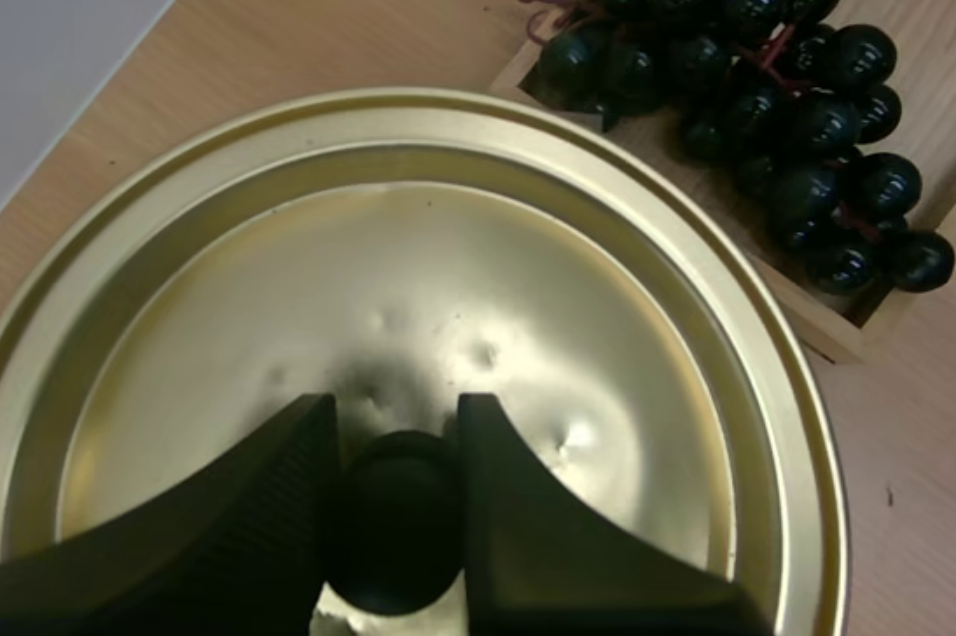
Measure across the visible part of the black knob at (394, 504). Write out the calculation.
Actual span: about 3.1 cm
Edge pixels: (394, 432), (394, 615)
Span in the image = 615 - 432 = 183 px
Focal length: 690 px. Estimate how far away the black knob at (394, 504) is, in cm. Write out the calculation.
Distance from the camera = focal length * actual span / span in the image = 690 * 3.1 / 183 = 11.7 cm
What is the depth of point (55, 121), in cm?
29.9
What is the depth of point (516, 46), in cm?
28.0
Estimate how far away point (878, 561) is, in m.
0.23
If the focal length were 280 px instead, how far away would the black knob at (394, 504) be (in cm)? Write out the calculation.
Distance from the camera = focal length * actual span / span in the image = 280 * 3.1 / 183 = 4.7 cm
